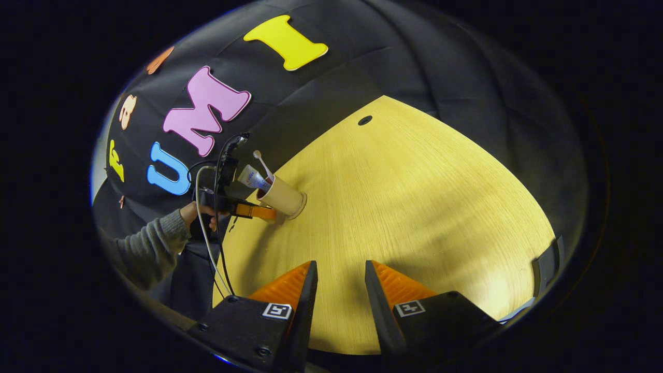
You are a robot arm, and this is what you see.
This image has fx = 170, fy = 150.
Q: Any idea how far point [258, 283] is from point [428, 105]? I need it in cm.
A: roughly 88.6 cm
Q: Tell me the distance from the viewpoint to point [428, 105]. I need it in cm.
A: roughly 51.3 cm
Q: When you look at this photo, can you tell me which of the two, point [258, 283] or point [233, 111], is positioned farther away from the camera that took it?
A: point [233, 111]
Q: Looking at this photo, what's the depth of point [257, 138]? I need it in cm.
A: roughly 57.4 cm
Q: Need the camera-distance difference: point [298, 87] minus point [265, 252]. I need it in cm.
A: roughly 7.0 cm
